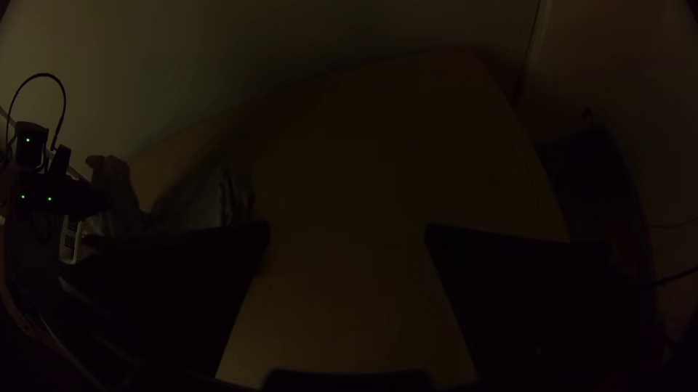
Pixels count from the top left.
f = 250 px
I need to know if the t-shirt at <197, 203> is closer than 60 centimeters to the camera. Yes
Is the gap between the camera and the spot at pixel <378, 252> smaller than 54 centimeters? Yes
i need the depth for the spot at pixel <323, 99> 47.0 centimeters
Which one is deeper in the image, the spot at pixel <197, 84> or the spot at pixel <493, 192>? The spot at pixel <197, 84>
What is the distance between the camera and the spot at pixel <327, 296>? 30.1 centimeters
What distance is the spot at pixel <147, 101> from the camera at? 47.4 centimeters
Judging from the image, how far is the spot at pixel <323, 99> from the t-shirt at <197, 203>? 32.4 centimeters
